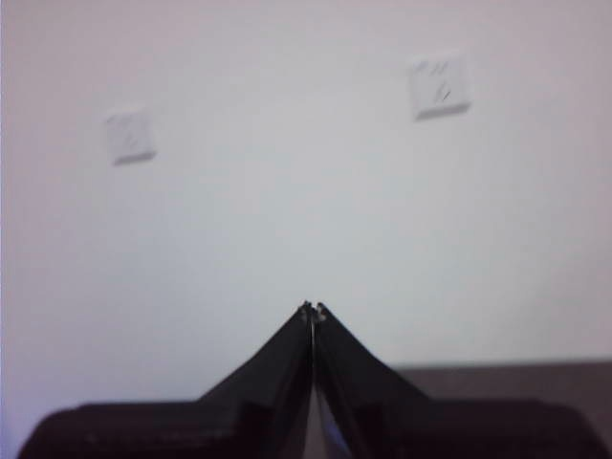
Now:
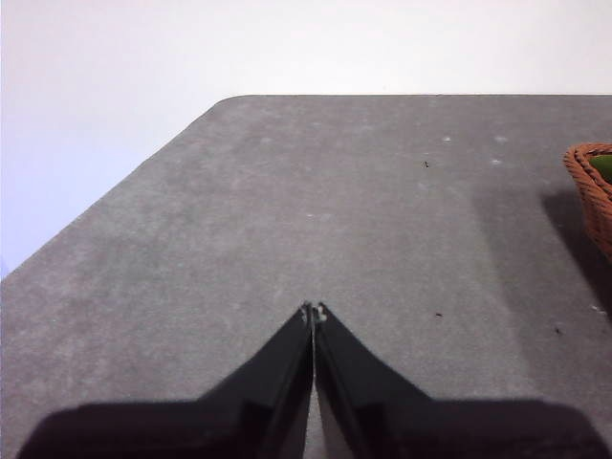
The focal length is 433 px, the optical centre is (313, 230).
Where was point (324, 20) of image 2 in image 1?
hidden
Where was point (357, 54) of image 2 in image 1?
hidden
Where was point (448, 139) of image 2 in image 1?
hidden
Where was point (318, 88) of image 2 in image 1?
hidden
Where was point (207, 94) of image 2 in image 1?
hidden
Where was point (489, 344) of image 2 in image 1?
out of view
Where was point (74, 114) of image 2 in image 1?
hidden
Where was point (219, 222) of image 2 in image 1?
out of view
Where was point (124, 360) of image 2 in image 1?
out of view
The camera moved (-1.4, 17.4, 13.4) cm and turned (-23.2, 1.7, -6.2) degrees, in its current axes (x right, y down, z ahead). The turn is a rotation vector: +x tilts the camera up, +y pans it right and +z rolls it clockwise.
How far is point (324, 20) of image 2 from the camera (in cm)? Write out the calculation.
Match in image 1: hidden, so can't triangulate
Depth by eye ≈ 68.5 cm
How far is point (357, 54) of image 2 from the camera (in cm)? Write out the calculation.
Match in image 1: hidden, so can't triangulate
Depth by eye ≈ 70.3 cm
